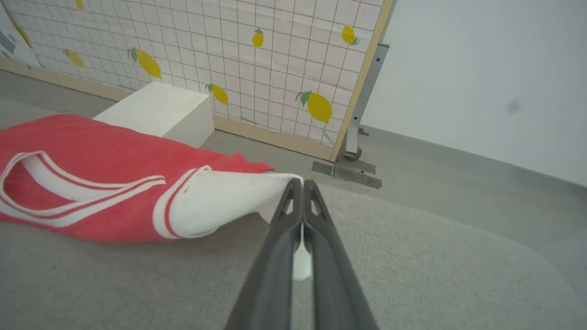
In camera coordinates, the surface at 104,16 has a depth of 66cm.
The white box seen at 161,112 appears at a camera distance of 67cm.
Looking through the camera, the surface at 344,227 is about 23cm away.
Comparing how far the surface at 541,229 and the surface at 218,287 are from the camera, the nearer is the surface at 218,287.
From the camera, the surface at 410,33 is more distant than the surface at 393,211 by 41cm.
